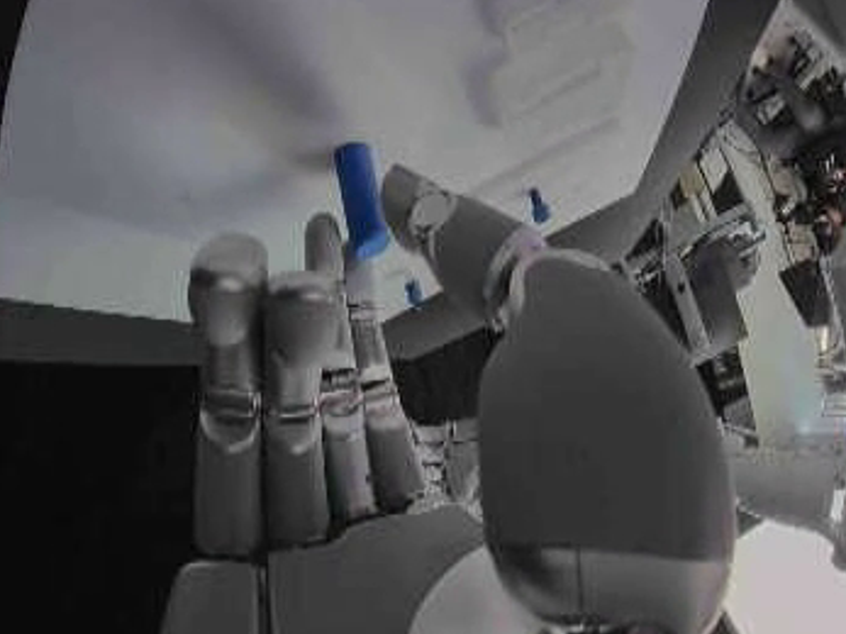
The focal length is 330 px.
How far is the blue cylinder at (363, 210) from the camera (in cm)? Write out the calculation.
Actual size ≈ 4.1 cm
Opposite edges: (351, 142), (372, 255)
Apparent size = √((372 - 351)² + (255 - 142)²) = 115 px
Depth = focal length × actual size / apparent size = 330 × 4.1 / 115 = 11.8 cm
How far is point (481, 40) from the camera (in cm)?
11.4
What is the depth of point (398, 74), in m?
0.12
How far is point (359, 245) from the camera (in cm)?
12.1
